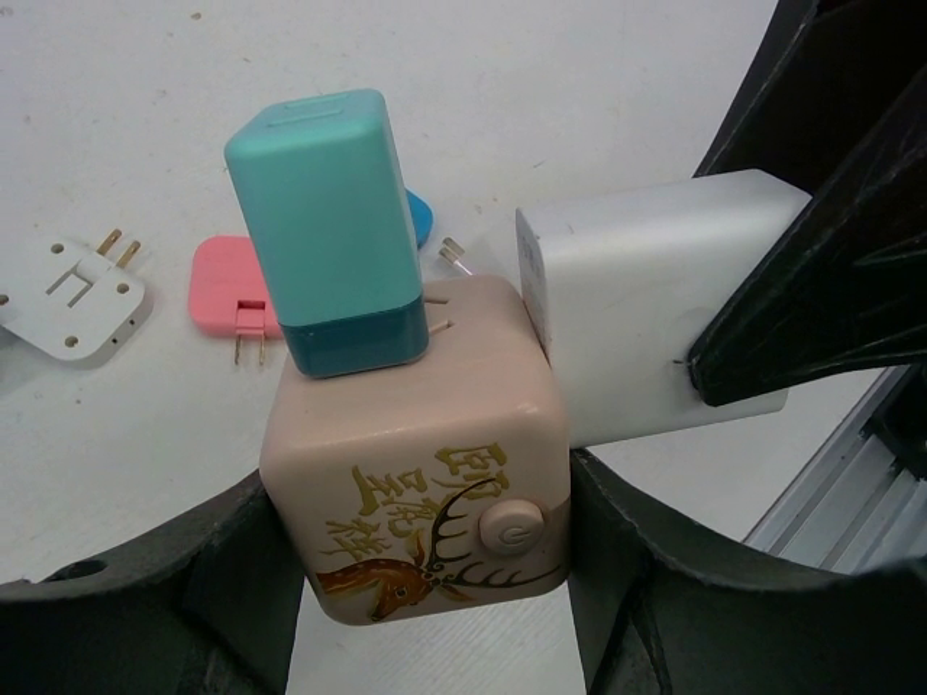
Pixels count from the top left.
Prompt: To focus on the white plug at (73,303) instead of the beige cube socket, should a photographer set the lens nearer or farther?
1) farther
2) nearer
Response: 1) farther

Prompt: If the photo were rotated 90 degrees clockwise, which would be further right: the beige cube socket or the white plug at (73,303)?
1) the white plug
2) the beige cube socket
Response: 1) the white plug

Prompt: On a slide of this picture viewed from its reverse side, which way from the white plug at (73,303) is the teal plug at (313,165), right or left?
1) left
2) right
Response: 1) left

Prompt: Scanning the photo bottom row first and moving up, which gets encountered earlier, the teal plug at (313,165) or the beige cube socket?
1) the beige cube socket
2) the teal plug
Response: 1) the beige cube socket

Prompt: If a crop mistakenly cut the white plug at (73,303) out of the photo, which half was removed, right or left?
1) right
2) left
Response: 2) left

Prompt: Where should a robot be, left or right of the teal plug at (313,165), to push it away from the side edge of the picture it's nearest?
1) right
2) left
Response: 2) left

